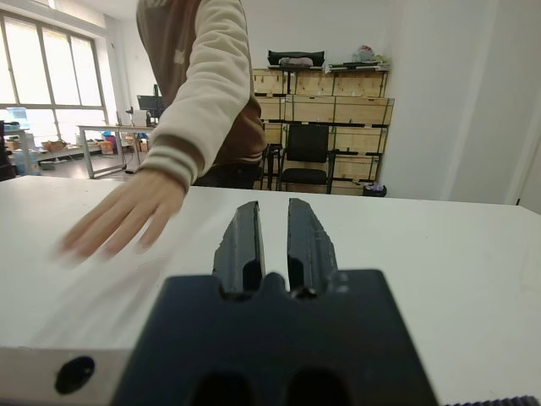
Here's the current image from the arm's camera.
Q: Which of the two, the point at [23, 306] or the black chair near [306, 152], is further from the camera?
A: The black chair near [306, 152]
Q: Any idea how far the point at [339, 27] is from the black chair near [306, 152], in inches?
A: 59.6 in
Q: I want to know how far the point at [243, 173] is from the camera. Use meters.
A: 0.884 m
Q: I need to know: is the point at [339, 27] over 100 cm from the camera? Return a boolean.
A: True
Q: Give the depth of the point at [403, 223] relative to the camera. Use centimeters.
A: 47.8 cm
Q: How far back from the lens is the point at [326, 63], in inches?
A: 108.4 in
